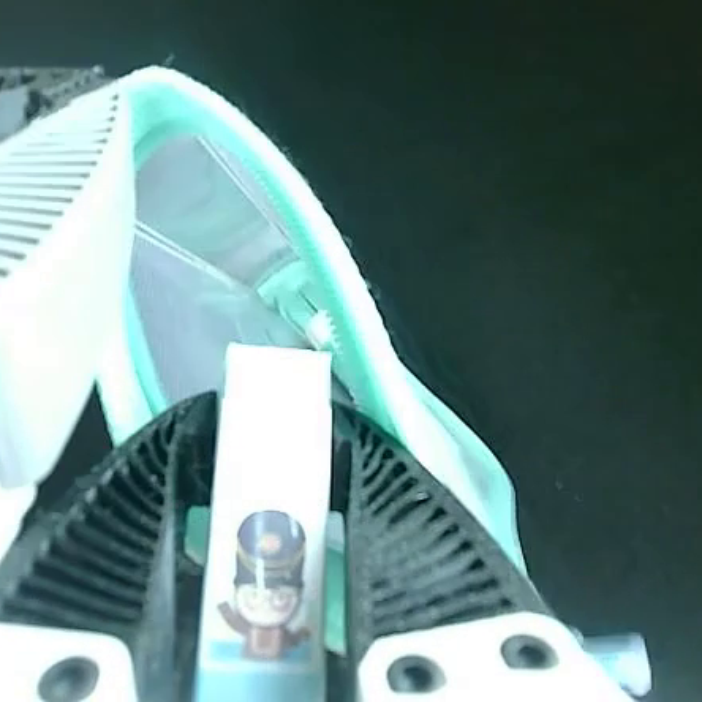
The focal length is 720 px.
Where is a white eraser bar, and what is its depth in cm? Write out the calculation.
Location: (263, 614)
Edges: (211, 523), (325, 526)
Size in pixels = √((325 − 211)² + (526 − 523)²) = 114 px
Actual size ≈ 1.7 cm
Depth = focal length × actual size / size in pixels = 720 × 1.7 / 114 = 10.7 cm
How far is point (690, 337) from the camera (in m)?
0.32
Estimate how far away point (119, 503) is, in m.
0.10
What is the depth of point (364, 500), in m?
0.10
